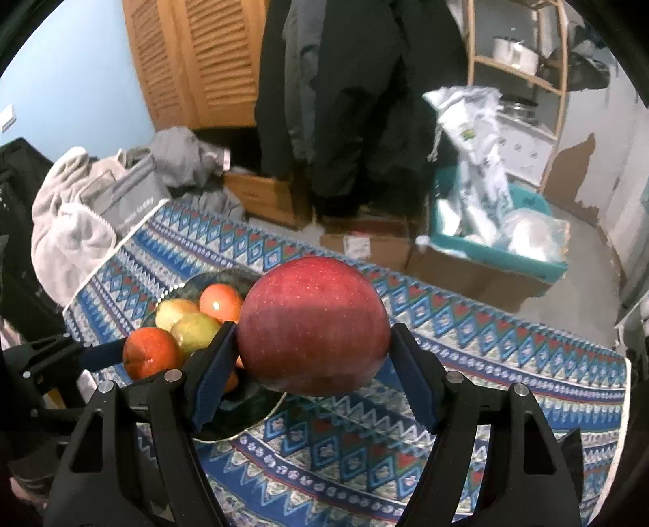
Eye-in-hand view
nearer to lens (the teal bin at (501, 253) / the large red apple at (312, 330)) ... The large red apple
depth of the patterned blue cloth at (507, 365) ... 241 millimeters
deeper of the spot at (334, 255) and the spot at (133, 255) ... The spot at (133, 255)
